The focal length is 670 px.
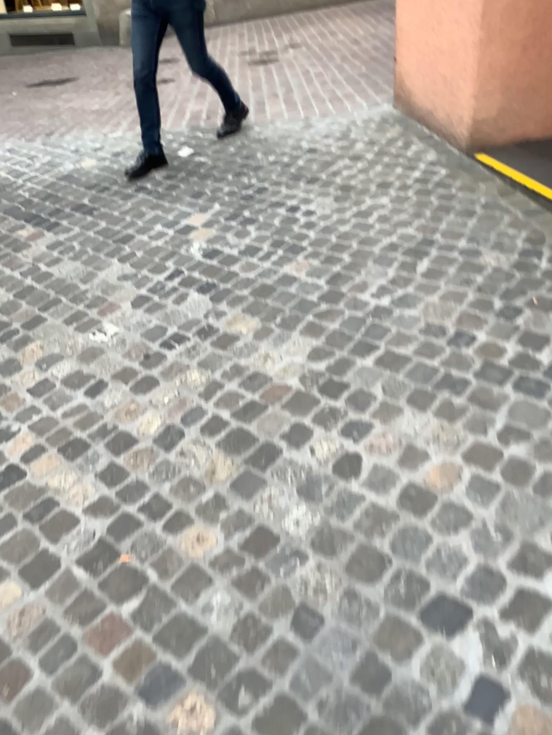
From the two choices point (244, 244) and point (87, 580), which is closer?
point (87, 580)

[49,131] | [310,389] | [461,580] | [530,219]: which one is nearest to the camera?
[461,580]

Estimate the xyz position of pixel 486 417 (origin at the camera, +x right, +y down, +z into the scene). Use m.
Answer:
(0.59, 0.14, 1.87)

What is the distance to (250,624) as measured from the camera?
1500 millimetres

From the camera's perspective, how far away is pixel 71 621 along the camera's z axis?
5.15ft

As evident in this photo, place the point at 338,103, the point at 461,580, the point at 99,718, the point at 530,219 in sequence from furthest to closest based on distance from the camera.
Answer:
the point at 338,103, the point at 530,219, the point at 461,580, the point at 99,718

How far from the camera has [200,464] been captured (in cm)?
190

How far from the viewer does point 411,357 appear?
2114mm

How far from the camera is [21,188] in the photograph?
3692 millimetres

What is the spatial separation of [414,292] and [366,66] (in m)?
2.93

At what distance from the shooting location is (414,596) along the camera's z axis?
149cm

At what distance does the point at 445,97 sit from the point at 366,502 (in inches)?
99.1

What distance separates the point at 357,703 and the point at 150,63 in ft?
11.2

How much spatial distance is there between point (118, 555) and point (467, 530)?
86cm

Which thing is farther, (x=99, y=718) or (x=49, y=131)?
(x=49, y=131)

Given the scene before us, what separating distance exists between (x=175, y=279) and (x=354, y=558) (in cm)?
149

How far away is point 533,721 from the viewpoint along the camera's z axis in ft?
4.15

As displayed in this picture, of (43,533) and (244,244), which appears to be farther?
(244,244)

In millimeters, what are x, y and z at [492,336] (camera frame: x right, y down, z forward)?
(689, -100, 2126)

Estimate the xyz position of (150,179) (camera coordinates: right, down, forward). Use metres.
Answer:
(-0.67, -1.00, 3.50)

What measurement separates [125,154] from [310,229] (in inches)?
63.4

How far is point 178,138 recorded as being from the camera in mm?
3932

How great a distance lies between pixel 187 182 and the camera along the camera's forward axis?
341cm
